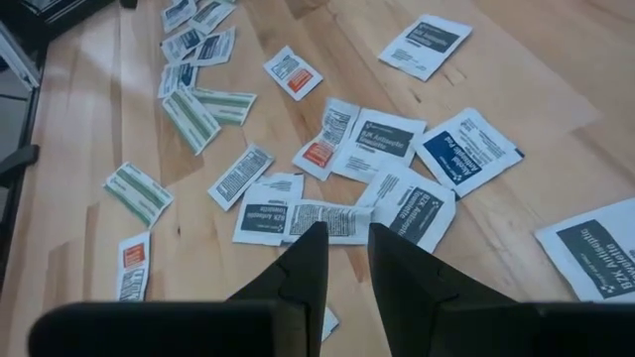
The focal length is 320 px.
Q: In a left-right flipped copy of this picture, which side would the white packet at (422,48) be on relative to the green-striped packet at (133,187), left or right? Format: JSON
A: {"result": "left"}
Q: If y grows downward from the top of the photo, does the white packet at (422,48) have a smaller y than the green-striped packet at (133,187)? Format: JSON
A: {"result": "yes"}
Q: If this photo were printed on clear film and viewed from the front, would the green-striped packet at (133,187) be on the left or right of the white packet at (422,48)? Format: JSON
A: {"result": "left"}
